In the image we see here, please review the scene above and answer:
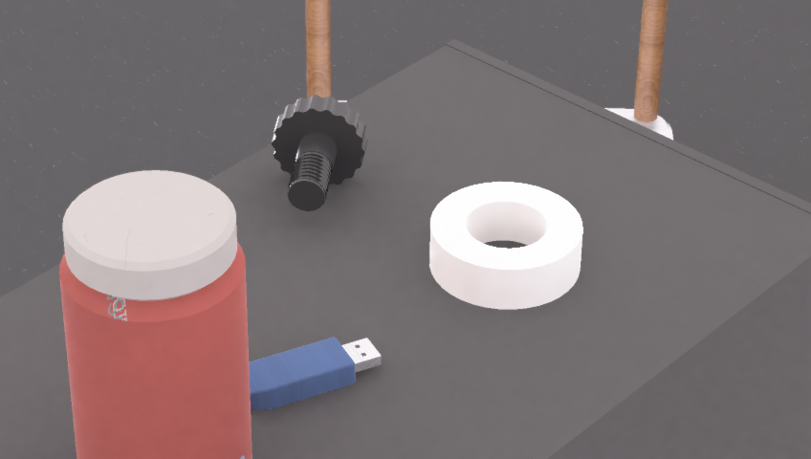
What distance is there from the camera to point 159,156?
335.8 cm

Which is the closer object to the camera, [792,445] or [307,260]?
[307,260]

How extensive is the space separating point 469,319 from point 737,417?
12.6 cm

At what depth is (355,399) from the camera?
0.817m

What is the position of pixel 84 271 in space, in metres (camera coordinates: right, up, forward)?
(-0.101, -0.013, 0.703)

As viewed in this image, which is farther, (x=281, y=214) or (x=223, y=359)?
(x=281, y=214)

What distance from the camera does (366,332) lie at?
2.789ft

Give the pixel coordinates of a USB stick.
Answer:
(308,371)

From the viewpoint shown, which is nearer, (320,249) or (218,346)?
(218,346)

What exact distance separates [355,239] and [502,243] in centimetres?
5.9

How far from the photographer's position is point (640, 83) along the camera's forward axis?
2.572m

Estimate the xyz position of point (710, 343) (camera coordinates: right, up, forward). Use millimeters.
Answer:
(116, -44, 856)

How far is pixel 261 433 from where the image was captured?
801mm

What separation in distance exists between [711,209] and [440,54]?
163mm

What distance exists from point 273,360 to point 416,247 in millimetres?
101

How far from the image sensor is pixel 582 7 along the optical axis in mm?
3742

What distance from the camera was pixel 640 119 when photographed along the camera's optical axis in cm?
259.6

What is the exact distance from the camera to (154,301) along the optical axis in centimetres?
70.4

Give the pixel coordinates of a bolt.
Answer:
(317, 147)
